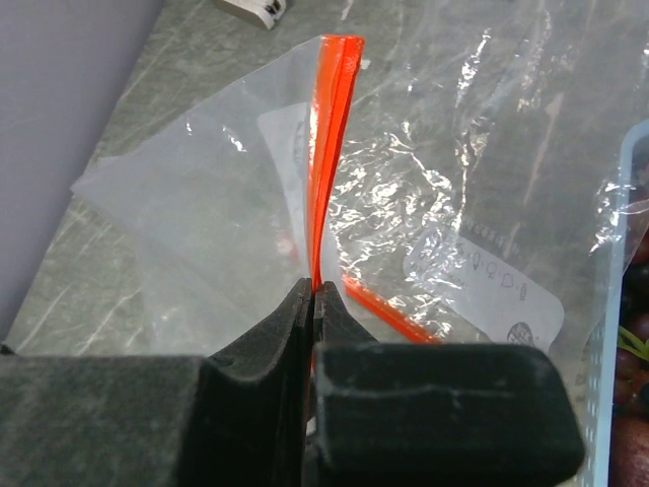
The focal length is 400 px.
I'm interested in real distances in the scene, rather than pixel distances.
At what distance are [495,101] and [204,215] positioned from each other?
0.291 m

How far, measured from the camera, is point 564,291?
0.284 m

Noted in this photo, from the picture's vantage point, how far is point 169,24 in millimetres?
517

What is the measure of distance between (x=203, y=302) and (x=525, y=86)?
0.348m

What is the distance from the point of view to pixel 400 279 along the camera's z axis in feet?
1.078

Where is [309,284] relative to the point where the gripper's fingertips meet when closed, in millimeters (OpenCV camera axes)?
(-5, -2, -12)

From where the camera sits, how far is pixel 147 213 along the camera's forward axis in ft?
1.427

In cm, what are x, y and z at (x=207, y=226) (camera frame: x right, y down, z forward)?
(-12.5, -1.4, 40.0)

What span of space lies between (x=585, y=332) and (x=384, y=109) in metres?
0.246

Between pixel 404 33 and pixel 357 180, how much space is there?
0.506 feet

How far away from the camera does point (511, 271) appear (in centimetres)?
29.8

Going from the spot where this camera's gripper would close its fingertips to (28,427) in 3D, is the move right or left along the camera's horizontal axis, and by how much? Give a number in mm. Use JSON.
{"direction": "left", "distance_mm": 20}

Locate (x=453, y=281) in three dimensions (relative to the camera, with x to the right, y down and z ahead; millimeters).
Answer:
(95, 32, 313)

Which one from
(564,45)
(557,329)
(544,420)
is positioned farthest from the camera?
(564,45)

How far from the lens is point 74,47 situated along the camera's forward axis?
486mm

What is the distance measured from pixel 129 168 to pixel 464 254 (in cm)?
38.6

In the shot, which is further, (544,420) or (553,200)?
(553,200)

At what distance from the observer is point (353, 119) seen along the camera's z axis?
0.382m

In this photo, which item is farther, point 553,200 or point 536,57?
point 536,57

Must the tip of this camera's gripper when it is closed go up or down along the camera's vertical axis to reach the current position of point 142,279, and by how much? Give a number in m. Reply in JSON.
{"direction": "down", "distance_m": 0.025}

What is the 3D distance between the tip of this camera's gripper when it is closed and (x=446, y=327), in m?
0.188

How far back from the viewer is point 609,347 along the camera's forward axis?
0.198m

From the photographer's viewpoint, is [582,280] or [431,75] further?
[431,75]

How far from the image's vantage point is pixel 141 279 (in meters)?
0.428

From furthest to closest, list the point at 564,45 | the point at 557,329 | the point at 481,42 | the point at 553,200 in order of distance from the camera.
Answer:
the point at 481,42
the point at 564,45
the point at 553,200
the point at 557,329

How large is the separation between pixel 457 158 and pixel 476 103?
52 millimetres

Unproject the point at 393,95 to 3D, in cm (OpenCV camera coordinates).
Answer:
(5.8, -13.5, 37.2)
